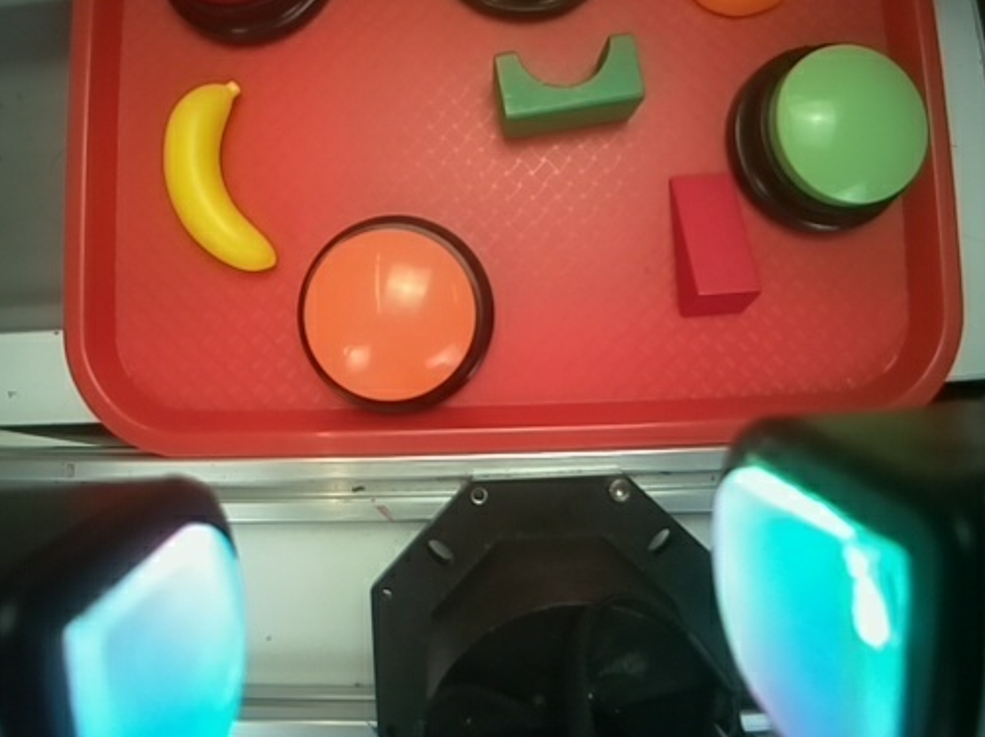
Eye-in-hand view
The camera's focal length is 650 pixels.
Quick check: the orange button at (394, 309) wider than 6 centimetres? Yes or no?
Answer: yes
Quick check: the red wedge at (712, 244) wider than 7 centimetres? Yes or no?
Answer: no
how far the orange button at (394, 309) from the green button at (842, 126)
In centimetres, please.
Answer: ~20.7 centimetres
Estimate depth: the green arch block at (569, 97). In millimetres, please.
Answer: Roughly 286 millimetres.
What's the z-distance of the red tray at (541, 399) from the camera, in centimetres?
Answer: 29.6 centimetres from the camera.
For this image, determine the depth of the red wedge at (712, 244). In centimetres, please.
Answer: About 29.0 centimetres.
